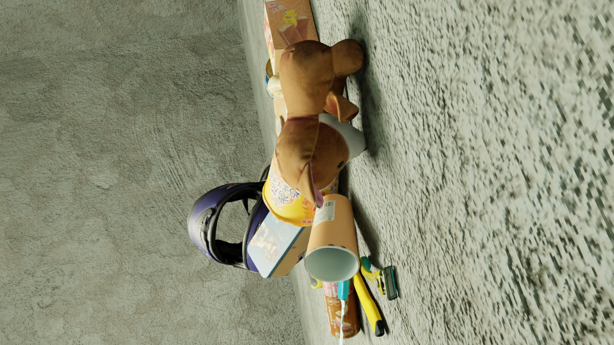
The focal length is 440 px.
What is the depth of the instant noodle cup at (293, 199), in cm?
74.8
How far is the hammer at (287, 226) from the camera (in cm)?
100.6
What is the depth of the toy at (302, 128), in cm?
55.4
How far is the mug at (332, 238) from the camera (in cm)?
66.4
